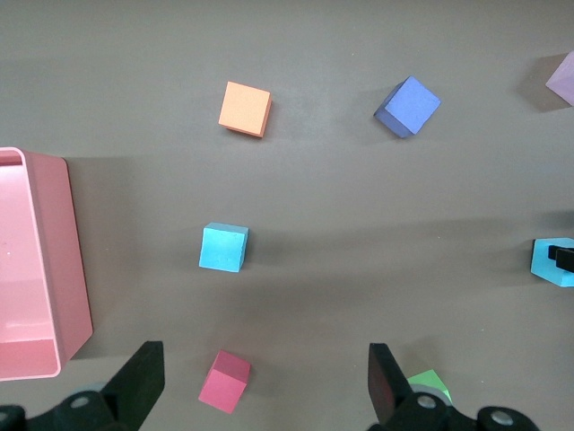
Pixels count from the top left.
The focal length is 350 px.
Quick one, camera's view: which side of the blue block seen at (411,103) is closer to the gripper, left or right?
left

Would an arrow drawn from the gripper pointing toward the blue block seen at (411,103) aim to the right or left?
right

